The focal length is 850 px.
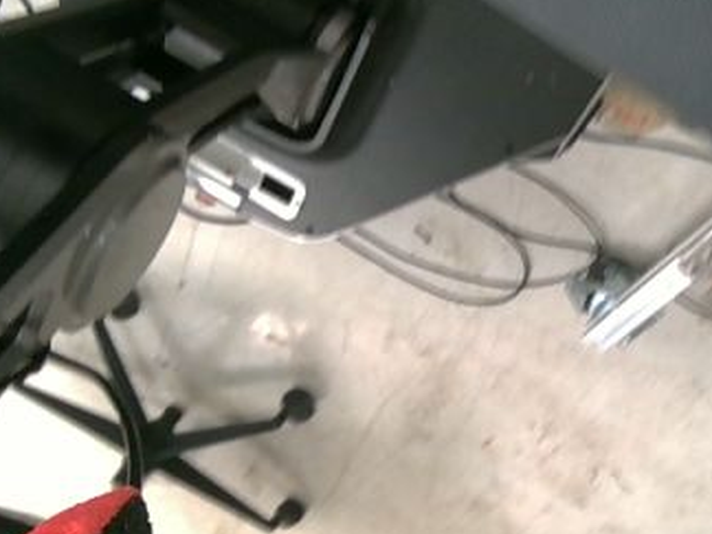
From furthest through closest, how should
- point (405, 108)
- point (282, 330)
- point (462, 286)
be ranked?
point (282, 330) > point (462, 286) > point (405, 108)

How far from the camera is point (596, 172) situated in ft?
3.765

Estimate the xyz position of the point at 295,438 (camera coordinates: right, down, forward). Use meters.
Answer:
(-0.119, 0.351, 1.753)

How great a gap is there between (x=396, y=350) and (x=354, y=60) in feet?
2.459

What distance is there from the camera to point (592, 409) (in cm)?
139.8

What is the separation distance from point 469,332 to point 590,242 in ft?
0.940

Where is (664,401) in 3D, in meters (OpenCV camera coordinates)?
(0.502, 0.218, 1.319)

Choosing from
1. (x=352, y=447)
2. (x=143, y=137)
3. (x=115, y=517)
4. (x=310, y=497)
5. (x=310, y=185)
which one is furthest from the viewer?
(x=310, y=497)

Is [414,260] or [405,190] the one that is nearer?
[405,190]

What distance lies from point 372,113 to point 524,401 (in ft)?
2.464

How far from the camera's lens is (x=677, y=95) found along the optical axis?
0.149 m

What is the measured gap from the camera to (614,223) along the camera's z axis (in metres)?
1.182

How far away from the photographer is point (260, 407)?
5.695ft

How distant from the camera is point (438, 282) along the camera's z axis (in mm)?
1361

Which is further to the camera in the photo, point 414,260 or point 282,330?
point 282,330

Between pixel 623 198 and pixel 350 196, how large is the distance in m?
0.440

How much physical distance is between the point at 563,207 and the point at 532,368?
324 mm

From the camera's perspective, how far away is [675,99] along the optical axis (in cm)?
15.0

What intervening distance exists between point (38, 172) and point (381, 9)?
43.7cm

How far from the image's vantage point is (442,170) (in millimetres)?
869

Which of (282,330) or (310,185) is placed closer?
(310,185)

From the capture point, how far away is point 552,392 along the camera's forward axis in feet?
4.625

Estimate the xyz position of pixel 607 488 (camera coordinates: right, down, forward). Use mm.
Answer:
(463, 410, 1500)
